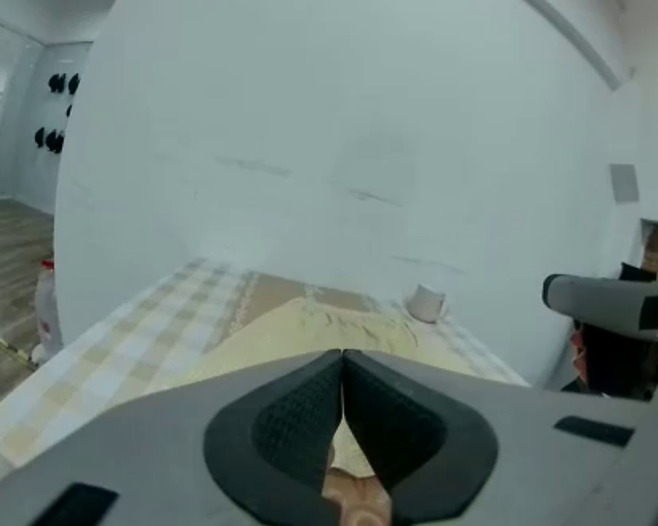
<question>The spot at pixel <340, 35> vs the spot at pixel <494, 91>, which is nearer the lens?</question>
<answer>spot at pixel <340, 35></answer>
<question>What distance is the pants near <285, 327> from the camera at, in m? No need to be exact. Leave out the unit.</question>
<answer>0.44</answer>
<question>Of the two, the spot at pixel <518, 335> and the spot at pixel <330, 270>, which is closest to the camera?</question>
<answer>spot at pixel <330, 270></answer>
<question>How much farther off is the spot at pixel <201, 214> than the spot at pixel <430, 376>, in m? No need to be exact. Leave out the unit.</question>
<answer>0.52</answer>
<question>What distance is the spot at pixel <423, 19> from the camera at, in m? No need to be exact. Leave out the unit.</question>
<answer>0.50</answer>
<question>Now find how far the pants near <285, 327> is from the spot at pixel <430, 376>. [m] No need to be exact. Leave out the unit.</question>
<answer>0.39</answer>
